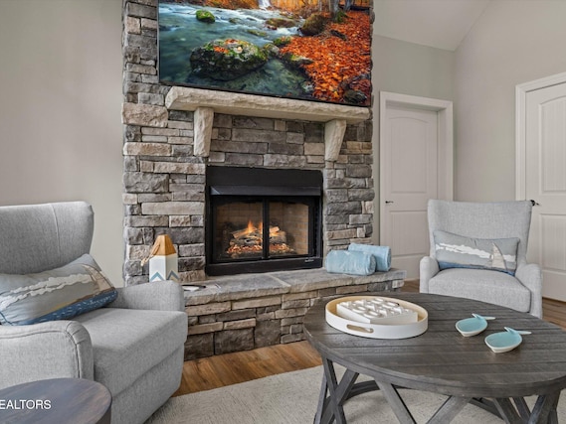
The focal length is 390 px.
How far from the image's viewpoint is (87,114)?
2.86 metres

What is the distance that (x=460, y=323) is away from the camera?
1.44m

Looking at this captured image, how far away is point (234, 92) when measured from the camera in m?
2.69

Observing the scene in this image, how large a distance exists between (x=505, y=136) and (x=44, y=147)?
4254 mm

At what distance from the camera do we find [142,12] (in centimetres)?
260

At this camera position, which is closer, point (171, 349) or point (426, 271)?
point (171, 349)

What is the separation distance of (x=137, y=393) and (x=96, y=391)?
562 mm

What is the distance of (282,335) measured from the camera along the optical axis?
257 centimetres

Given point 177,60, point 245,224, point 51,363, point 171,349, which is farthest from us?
point 245,224

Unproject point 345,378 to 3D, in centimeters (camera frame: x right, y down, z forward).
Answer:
(23, 60, 140)

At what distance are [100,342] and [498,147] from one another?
165 inches

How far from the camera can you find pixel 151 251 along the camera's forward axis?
2339 millimetres

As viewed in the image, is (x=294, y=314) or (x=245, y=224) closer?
(x=294, y=314)

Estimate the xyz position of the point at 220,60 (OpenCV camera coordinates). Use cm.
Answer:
(-43, -105, 267)

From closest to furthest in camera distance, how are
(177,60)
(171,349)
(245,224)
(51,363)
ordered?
(51,363)
(171,349)
(177,60)
(245,224)

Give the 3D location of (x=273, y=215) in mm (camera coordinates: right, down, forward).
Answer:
(-82, 32, 3183)

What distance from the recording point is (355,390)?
5.78 feet

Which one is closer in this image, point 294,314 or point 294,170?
point 294,314

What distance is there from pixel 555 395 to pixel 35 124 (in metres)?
3.22

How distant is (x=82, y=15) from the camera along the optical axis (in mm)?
2825

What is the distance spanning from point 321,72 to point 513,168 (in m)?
2.38

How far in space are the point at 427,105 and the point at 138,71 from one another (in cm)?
320

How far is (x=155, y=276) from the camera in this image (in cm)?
231
